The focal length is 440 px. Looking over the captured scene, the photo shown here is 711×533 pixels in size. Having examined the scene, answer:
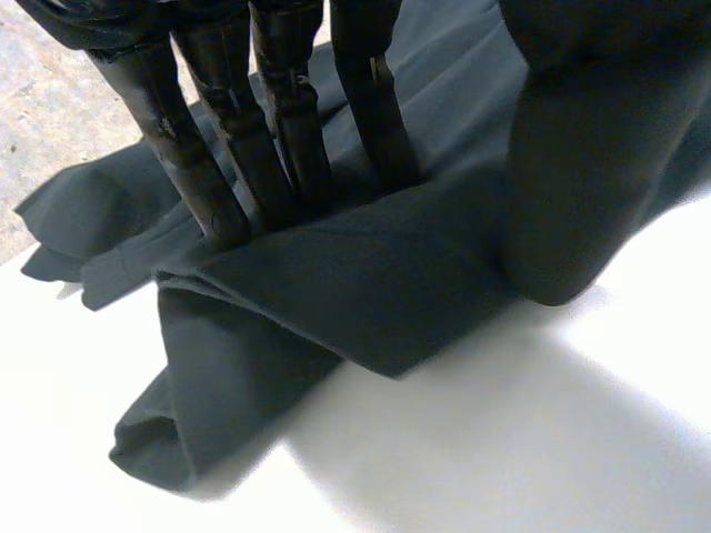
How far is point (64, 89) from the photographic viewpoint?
520mm

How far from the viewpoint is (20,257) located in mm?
531

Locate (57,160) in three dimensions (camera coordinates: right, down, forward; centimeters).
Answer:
(-37.2, -13.7, 53.7)

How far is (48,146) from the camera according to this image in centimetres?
52.9

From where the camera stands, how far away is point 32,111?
512mm

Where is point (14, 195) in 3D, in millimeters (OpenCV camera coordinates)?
(-416, -91, 526)

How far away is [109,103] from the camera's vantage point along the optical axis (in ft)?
1.79

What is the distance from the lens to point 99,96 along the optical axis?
0.54 m

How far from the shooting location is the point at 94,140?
551 mm

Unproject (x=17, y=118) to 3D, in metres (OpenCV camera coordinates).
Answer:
(-0.397, -0.178, 0.506)

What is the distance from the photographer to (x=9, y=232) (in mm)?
534

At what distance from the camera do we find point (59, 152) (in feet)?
1.76
